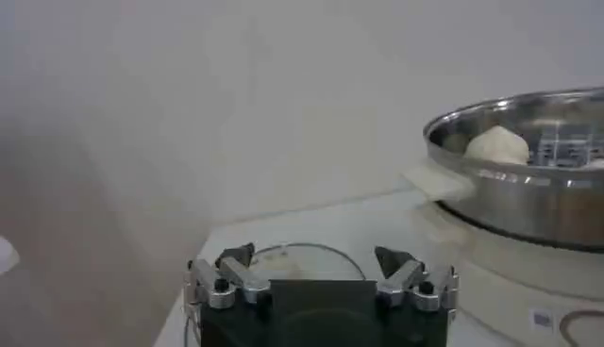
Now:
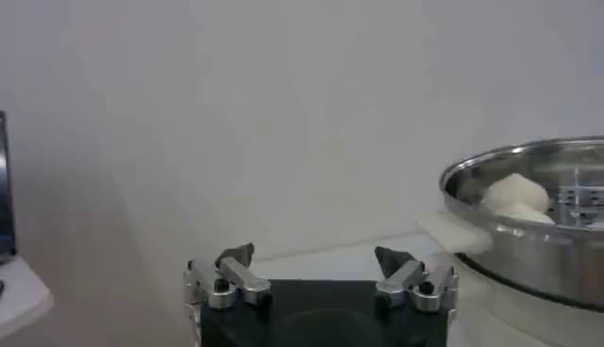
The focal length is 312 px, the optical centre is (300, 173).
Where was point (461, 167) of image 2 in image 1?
[446, 119]
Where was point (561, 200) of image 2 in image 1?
[540, 152]
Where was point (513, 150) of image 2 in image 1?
[499, 103]
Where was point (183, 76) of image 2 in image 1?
[156, 23]
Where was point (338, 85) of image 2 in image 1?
[323, 36]
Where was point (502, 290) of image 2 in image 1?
[481, 235]
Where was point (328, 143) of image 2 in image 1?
[312, 99]
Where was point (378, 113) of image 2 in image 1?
[364, 68]
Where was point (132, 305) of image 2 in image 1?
[113, 265]
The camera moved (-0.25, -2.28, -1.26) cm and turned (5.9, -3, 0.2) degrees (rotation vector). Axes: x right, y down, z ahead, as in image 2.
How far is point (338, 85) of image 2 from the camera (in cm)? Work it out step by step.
In image 1: (323, 36)
Lens distortion: small
With the camera's turn undone = (323, 36) rotated by (-5.9, 3, -0.2) degrees = (338, 72)
Parallax in y = 72 - 85 = -13 px
Pixels from centre = 72 - 173 = -101 px
Depth = (focal length * move down - pixels from centre * move ahead) / parallax = (312 * (-2.28) - (-101) * (-1.26)) / (-13) = (-711.36 - 127.26) / (-13) = -838.62 / (-13) = 64.5 cm
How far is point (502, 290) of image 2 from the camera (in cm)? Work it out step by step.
In image 1: (481, 235)
Lens distortion: small
With the camera's turn undone = (481, 235) rotated by (-5.9, 3, -0.2) degrees = (509, 271)
Parallax in y = 271 - 290 = -19 px
Pixels from centre = 271 - 173 = 98 px
Depth = (focal length * move down - pixels from centre * move ahead) / parallax = (312 * (-2.28) - 98 * (-1.26)) / (-19) = (-711.36 - (-123.48)) / (-19) = -587.88 / (-19) = 30.9 cm
